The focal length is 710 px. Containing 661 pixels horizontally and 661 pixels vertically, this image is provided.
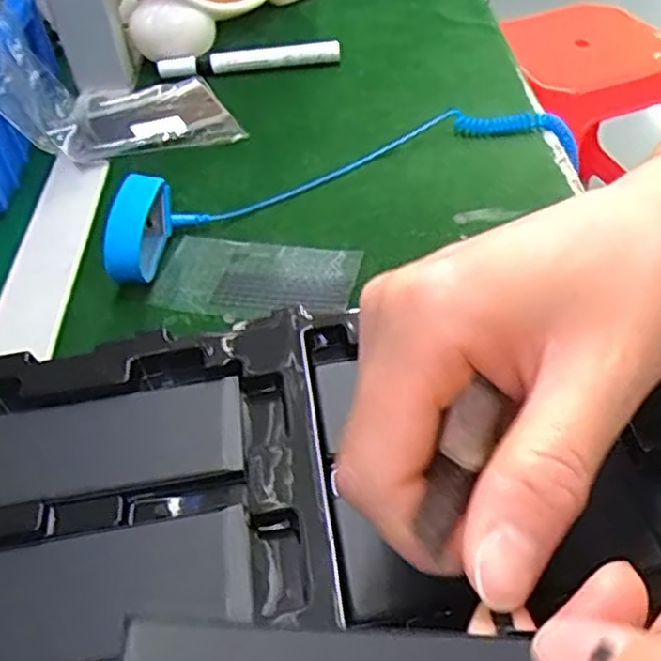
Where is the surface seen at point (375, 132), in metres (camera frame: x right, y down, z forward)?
(0.031, -0.136, 0.488)

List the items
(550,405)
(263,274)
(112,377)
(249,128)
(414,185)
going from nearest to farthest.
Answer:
(550,405), (112,377), (263,274), (414,185), (249,128)

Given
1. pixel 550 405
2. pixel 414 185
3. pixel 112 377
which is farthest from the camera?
pixel 414 185

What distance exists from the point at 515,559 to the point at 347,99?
1.435ft

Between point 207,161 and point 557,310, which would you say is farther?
point 207,161

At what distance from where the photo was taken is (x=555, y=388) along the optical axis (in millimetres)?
157

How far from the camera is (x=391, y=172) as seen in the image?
17.78 inches

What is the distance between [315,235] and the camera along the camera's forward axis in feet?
1.39

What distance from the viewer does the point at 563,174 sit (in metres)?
0.43

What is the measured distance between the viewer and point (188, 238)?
41.4 cm

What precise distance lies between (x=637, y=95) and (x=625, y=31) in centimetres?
21.1

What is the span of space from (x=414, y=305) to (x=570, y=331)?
0.04 m

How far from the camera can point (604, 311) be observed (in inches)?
6.34

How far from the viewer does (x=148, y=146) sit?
18.48 inches

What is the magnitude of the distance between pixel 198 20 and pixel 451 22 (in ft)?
0.68

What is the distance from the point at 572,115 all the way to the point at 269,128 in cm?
72.9

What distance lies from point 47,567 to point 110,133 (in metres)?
0.33

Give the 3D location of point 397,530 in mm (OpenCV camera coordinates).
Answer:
(15, 45, 159)

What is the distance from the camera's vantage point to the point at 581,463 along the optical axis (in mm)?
148

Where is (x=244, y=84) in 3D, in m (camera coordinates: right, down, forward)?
(-0.067, -0.191, 0.549)

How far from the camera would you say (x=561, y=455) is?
5.83 inches

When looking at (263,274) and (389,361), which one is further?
(263,274)
